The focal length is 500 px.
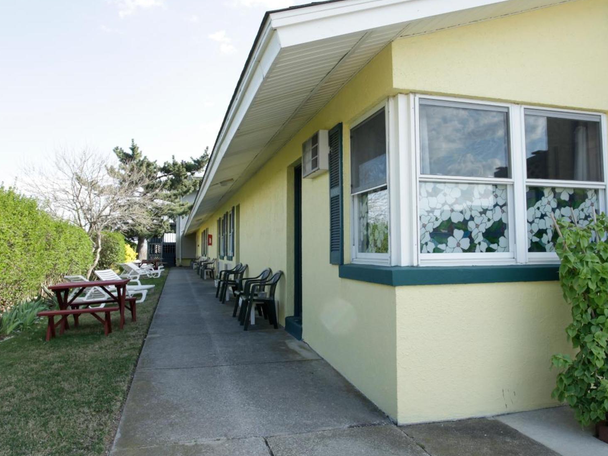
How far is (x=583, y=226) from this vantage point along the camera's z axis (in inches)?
167

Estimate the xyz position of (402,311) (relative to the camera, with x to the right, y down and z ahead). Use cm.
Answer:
(73, 61, 366)

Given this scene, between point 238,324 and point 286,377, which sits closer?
point 286,377

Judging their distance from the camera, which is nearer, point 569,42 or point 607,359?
point 607,359

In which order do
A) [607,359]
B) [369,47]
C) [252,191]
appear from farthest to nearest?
[252,191]
[369,47]
[607,359]

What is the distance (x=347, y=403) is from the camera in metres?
4.20

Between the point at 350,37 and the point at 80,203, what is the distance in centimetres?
2437

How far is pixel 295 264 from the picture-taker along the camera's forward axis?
7923 millimetres

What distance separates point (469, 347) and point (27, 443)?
10.4ft

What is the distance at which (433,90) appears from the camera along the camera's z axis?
382 cm

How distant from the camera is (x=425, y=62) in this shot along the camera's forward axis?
3.82 meters

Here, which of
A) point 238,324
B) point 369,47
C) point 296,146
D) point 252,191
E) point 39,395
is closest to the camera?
point 369,47

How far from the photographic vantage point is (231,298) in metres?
12.7

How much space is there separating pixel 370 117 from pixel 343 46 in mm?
845

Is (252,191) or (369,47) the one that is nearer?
(369,47)

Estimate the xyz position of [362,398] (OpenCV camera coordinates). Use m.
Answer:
(0.50, 1.46, 4.32)

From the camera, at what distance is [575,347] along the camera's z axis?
3409 millimetres

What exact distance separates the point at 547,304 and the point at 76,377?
4552 millimetres

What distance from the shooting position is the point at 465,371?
377cm

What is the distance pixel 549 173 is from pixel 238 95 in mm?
3018

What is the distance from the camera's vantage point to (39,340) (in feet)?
24.7

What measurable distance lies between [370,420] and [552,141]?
278 cm

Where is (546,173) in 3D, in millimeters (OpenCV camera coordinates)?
(2070, -467, 4155)
